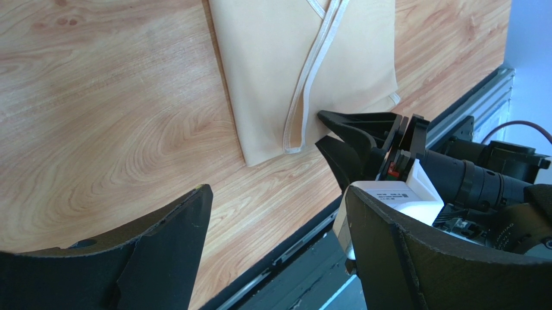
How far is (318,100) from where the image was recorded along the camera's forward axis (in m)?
0.306

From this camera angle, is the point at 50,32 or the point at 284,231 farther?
the point at 284,231

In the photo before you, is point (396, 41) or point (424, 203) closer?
point (424, 203)

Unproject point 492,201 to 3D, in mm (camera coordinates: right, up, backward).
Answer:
(156, -32, -203)

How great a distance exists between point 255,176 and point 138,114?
12.3 cm

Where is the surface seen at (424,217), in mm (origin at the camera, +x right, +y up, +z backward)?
(91, -38, -175)

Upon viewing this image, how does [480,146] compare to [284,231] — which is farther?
[480,146]

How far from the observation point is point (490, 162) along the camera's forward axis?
431 mm

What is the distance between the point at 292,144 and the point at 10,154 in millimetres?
221

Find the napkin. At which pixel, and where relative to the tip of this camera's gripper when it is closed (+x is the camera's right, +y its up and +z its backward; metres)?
[261,109], offset (-0.017, 0.064, -0.115)

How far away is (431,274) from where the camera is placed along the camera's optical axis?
0.213 ft

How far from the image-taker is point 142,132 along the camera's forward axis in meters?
0.210

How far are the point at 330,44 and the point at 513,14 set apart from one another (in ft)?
1.714

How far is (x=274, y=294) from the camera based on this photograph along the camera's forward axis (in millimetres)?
350

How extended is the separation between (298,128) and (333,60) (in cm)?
8.4

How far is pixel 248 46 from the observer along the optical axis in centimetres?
24.0

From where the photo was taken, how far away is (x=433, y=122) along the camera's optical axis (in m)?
0.483

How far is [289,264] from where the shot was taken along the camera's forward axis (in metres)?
0.354
